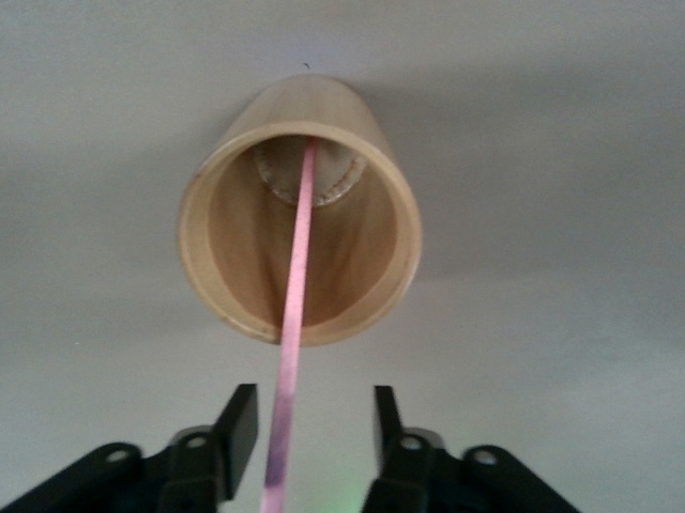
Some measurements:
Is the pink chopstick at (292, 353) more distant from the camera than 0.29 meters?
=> no
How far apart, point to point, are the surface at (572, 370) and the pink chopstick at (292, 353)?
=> Around 30 centimeters, point to point.
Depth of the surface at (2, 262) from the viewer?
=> I'd estimate 27 centimeters.
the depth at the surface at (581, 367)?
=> Depth: 35 centimeters.
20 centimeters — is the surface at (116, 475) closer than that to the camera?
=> yes
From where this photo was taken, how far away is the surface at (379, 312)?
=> Close to 15 centimeters.
